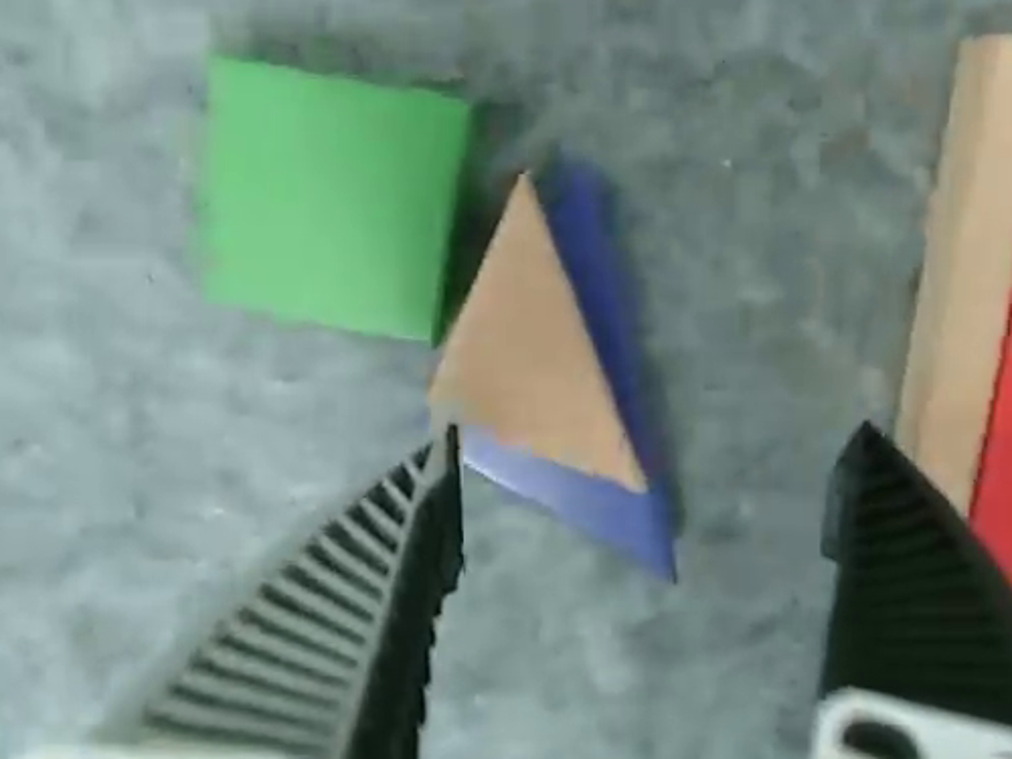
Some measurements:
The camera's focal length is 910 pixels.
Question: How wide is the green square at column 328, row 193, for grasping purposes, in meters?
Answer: 0.036

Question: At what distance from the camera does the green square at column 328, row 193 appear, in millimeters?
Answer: 135

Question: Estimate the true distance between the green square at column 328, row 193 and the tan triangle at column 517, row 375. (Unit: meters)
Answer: 0.039

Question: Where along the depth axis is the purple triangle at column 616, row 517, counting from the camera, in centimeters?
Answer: 14.7

